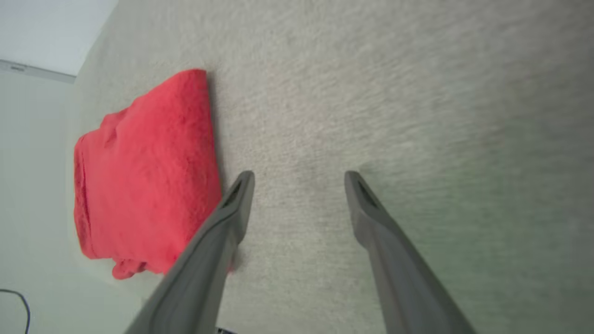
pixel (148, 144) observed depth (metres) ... 0.16
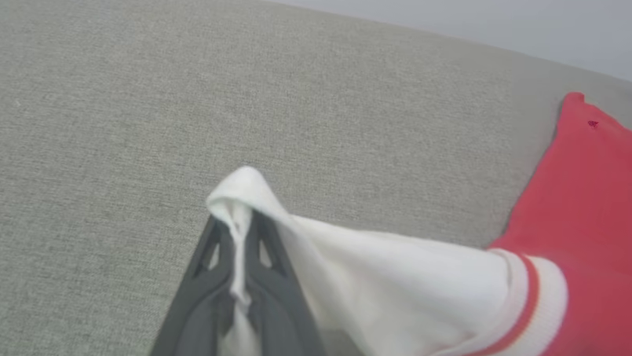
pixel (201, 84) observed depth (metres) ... 0.27
